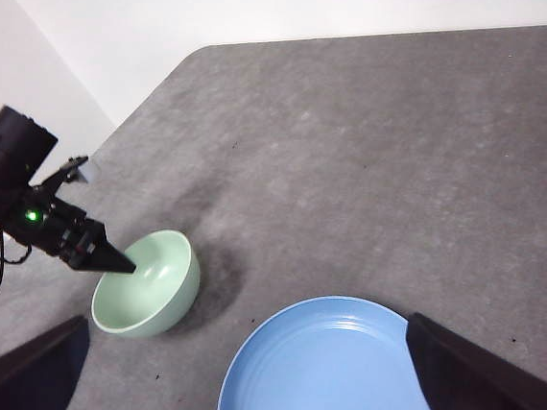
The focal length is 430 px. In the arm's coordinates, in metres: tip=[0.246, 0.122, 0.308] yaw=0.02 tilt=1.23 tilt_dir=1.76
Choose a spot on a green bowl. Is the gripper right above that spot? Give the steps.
Green bowl: at (142, 302)
Going straight down, the gripper lands: below the picture
Offset right in the picture ≈ -0.261 m
Offset up in the picture ≈ 0.257 m
Picture right, in the arm's axes = (cos(yaw), sin(yaw)) = (cos(0.02), sin(0.02)) = (1.000, 0.020)
Picture up, in the arm's axes = (-sin(yaw), cos(yaw)) = (-0.020, 1.000)
Move = offset right × picture right + offset up × picture up = -0.261 × (1.000, 0.020) + 0.257 × (-0.020, 1.000) = (-0.266, 0.252) m
New position = tip + move = (0.246, 0.122) + (-0.266, 0.252) = (-0.020, 0.374) m
Length of the move = √((-0.266)² + 0.252²) = 0.366 m
Lined up (within 0.02 m)? 0.366 ≥ 0.02, so no
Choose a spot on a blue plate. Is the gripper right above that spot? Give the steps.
Blue plate: at (320, 383)
Going straight down, the gripper lands: below the picture
Offset right in the picture ≈ -0.055 m
Offset up in the picture ≈ 0.119 m
Picture right, in the arm's axes = (cos(yaw), sin(yaw)) = (cos(0.02), sin(0.02)) = (1.000, 0.020)
Picture up, in the arm's axes = (-sin(yaw), cos(yaw)) = (-0.020, 1.000)
Move = offset right × picture right + offset up × picture up = -0.055 × (1.000, 0.020) + 0.119 × (-0.020, 1.000) = (-0.057, 0.118) m
New position = tip + move = (0.246, 0.122) + (-0.057, 0.118) = (0.189, 0.240) m
Length of the move = √((-0.057)² + 0.118²) = 0.131 m
Lined up (within 0.02 m)? 0.131 ≥ 0.02, so no
